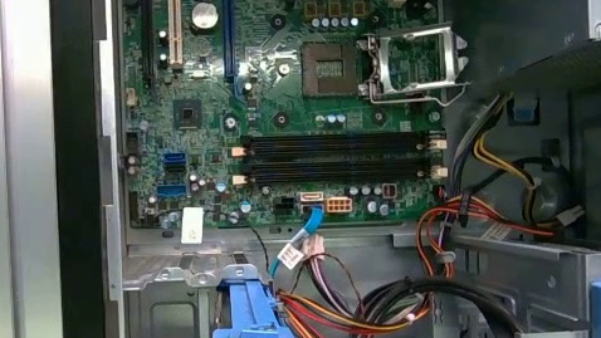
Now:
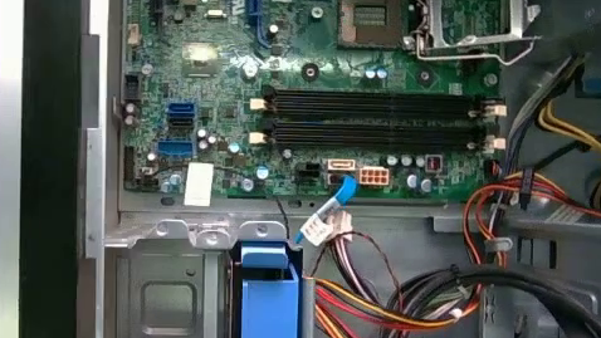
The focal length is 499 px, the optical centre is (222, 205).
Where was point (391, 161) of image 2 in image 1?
[353, 191]
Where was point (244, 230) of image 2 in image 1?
[226, 272]
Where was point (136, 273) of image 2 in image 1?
[145, 297]
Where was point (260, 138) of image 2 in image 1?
[242, 180]
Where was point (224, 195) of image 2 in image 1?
[215, 227]
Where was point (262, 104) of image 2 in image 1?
[241, 151]
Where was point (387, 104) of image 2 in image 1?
[348, 143]
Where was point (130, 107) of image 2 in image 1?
[131, 159]
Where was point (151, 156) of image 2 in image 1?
[152, 199]
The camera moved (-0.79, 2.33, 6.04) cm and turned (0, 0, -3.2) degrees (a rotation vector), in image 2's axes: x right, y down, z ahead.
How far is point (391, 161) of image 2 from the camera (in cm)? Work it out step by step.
Same point in image 1: (353, 191)
Lens distortion: small
Without the rotation = (353, 191) rotated by (0, 0, 3.2) degrees = (354, 198)
Parallax in x = 354 - 391 = -37 px
Pixels from centre = 354 - 222 = 132 px
Depth = (focal length * move right - pixels from centre * move ahead) / parallax = (499 * (-0.79) - 132 * 6.04) / (-37) = (-394.21 - 797.28) / (-37) = -1191.49 / (-37) = 32.2 cm
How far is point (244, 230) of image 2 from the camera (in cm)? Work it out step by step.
Same point in image 1: (226, 272)
Lens distortion: small
Without the rotation = (226, 272) rotated by (0, 0, 3.2) degrees = (222, 272)
Parallax in y = 272 - 230 = 42 px
Pixels from centre = 272 - 205 = 67 px
Depth = (focal length * move down - pixels from centre * move ahead) / parallax = (499 * 2.33 - 67 * 6.04) / 42 = (1162.67 - 404.68) / 42 = 757.99 / 42 = 18.0 cm
